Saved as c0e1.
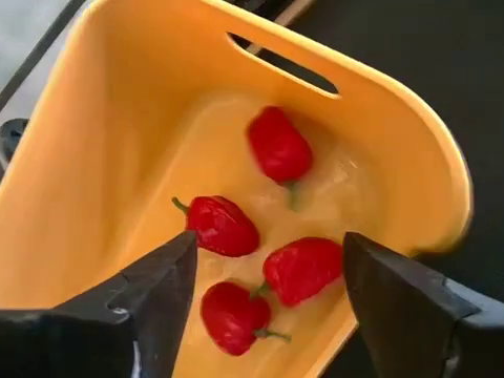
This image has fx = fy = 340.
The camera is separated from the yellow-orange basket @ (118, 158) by 17.1 centimeters.
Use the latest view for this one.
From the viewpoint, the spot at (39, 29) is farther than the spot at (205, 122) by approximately 109.1 centimeters.
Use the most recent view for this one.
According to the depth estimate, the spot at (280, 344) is 16.6 centimeters from the camera.
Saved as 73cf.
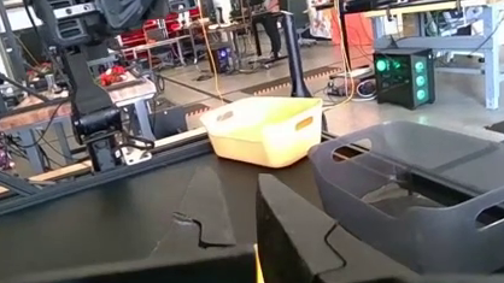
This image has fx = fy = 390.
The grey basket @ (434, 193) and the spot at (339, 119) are 315.9 centimeters apart.
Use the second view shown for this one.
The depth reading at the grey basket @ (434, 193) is 48.7 centimeters.
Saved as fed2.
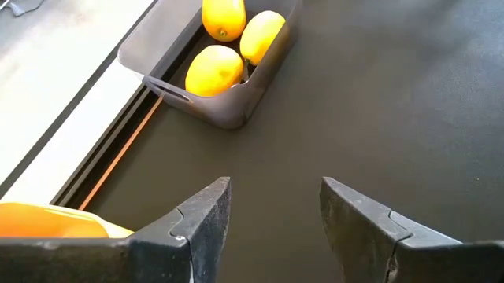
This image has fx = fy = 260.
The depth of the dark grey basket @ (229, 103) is 24.1 centimeters.
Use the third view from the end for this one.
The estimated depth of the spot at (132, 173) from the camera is 18.4 centimeters.
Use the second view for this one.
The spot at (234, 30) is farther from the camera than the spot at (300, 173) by 404.0 centimeters.
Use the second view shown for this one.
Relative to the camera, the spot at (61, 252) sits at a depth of 50.5 centimeters.
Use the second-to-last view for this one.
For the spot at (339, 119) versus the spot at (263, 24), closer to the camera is the spot at (339, 119).
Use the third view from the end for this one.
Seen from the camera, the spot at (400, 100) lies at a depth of 9.2 centimeters.
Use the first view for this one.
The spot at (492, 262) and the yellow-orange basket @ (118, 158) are 17.7 centimeters apart.
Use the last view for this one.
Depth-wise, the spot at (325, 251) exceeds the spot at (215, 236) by 15.2 centimeters.
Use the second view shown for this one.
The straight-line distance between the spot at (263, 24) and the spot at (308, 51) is 62.9 centimeters.
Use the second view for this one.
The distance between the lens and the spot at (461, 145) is 43.8 centimeters.
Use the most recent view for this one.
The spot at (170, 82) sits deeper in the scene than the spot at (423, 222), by 11.2 centimeters.
